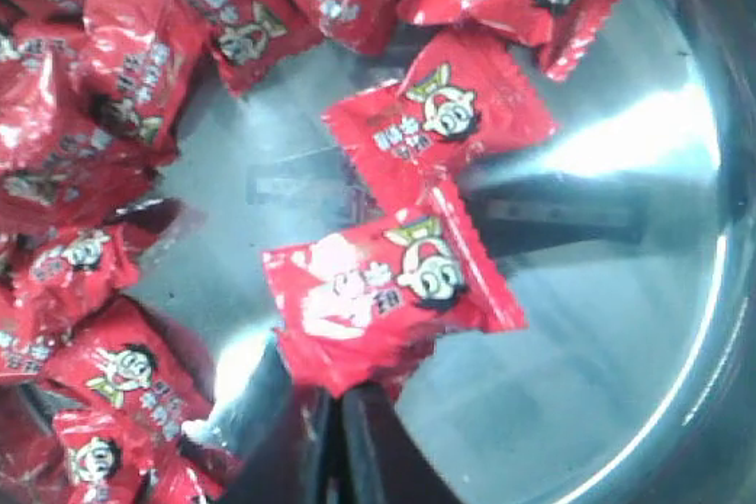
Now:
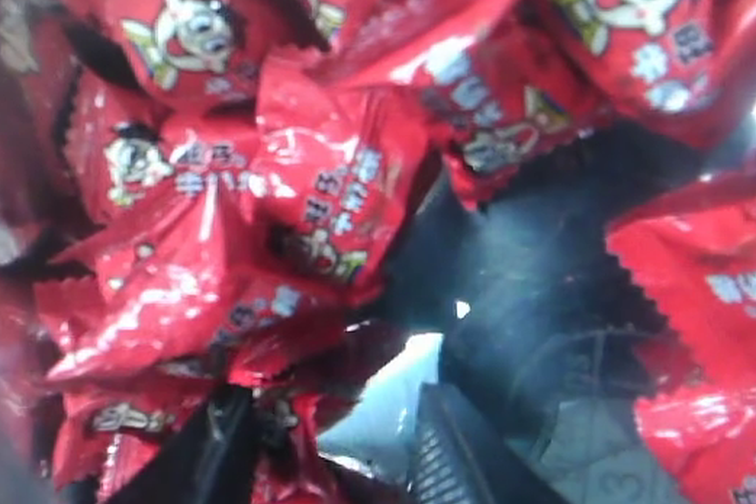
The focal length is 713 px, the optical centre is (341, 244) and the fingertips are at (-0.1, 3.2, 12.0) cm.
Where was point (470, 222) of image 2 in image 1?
[237, 108]
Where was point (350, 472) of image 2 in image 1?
[151, 312]
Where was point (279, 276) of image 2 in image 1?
[96, 124]
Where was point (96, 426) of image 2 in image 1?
out of view
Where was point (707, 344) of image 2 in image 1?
[376, 182]
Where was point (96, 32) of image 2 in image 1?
out of view
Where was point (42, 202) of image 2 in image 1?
out of view
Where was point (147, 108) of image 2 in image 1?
[3, 12]
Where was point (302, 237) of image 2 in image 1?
[114, 104]
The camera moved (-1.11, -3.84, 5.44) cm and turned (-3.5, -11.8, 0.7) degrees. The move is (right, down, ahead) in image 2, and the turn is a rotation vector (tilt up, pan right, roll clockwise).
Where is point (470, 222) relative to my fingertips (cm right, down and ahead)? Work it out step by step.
In image 1: (237, 108)
Lens distortion: small
With the camera's turn undone = (237, 108) rotated by (3.5, 11.8, -0.7) degrees = (382, 64)
Shift in y = 64 - 222 = -158 px
Pixels from centre = 64 - 244 = -180 px
Depth = (focal length * move down - pixels from centre * move ahead) / shift = (713 * (-3.84) - (-180) * 5.44) / (-158) = (-2737.92 - (-979.2)) / (-158) = -1758.72 / (-158) = 11.1 cm
Right of the camera = (x - centre x) * depth / focal length = (470 - 341) * 11.1 / 713 = 2.0 cm
Down from the camera = (y - centre y) * depth / focal length = (222 - 244) * 11.1 / 713 = -0.3 cm
Offset = (right, down, depth) - fingertips = (2.0, -0.3, 11.1) - (-0.1, 3.2, 12.0) = (2.1, -3.5, -0.9) cm
Between the fingers? no
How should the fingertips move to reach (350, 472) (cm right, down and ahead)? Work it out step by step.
In image 1: (151, 312)
Lens distortion: small
With the camera's turn undone = (151, 312) rotated by (3.5, 11.8, -0.7) degrees = (303, 268)
Shift in y = 268 - 472 = -204 px
Pixels from centre = 268 - 244 = 24 px
Depth = (focal length * move down - pixels from centre * move ahead) / shift = (713 * (-3.84) - 24 * 5.44) / (-204) = (-2737.92 - 130.56) / (-204) = -2868.48 / (-204) = 14.1 cm
Right of the camera = (x - centre x) * depth / focal length = (350 - 341) * 14.1 / 713 = 0.2 cm
Down from the camera = (y - centre y) * depth / focal length = (472 - 244) * 14.1 / 713 = 4.5 cm
Offset = (right, down, depth) - fingertips = (0.2, 4.5, 14.1) - (-0.1, 3.2, 12.0) = (0.3, 1.3, 2.1) cm
Between the fingers? no
